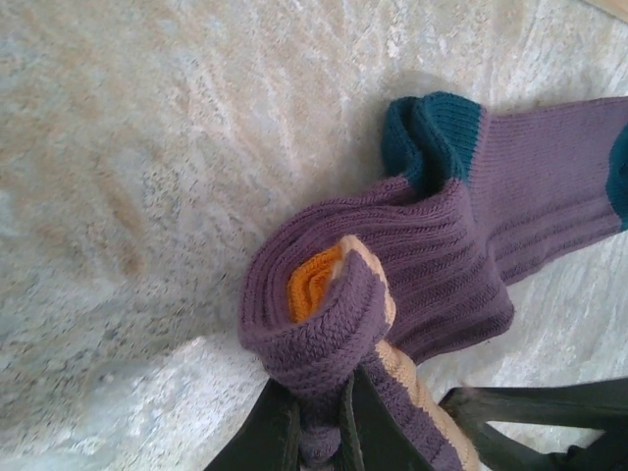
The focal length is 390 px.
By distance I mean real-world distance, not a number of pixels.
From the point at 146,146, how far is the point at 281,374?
5.9cm

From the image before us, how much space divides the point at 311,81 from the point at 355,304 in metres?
0.064

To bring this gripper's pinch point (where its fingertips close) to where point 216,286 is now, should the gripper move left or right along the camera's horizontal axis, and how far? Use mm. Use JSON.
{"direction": "left", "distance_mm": 28}

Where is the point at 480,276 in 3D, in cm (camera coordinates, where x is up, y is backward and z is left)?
(-1.4, -13.4, -5.9)

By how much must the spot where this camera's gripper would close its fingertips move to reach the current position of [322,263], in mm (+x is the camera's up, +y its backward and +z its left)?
(26, 0, -1)

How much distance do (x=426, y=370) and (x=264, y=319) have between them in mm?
109

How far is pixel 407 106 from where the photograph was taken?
12.3 centimetres

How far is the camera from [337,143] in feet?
0.384

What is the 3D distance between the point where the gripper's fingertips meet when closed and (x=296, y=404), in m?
0.024

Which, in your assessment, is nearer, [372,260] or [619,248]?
[372,260]

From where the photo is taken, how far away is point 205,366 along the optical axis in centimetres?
10.9

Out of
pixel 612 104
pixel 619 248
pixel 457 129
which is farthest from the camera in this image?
pixel 619 248

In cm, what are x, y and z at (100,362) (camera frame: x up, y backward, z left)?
(-3.1, -9.3, 5.2)

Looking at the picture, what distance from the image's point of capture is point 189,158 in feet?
0.310

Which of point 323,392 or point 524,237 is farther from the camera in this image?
point 524,237

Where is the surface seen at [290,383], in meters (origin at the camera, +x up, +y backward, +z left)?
(-0.028, -0.073, 0.004)

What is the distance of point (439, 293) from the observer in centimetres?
13.2

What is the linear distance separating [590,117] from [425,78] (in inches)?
4.37

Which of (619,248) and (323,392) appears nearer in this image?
(323,392)

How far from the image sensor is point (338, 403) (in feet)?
0.249

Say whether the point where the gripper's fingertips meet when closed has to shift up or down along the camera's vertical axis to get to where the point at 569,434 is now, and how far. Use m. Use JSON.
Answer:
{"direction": "down", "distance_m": 0.117}

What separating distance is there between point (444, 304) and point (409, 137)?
0.059 meters

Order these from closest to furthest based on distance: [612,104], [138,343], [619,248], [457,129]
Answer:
[138,343]
[457,129]
[612,104]
[619,248]

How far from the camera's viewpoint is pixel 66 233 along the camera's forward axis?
0.274 ft

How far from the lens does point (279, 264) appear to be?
0.334ft

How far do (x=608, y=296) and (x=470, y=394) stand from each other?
9.01 inches

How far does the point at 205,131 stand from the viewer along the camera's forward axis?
0.312 ft
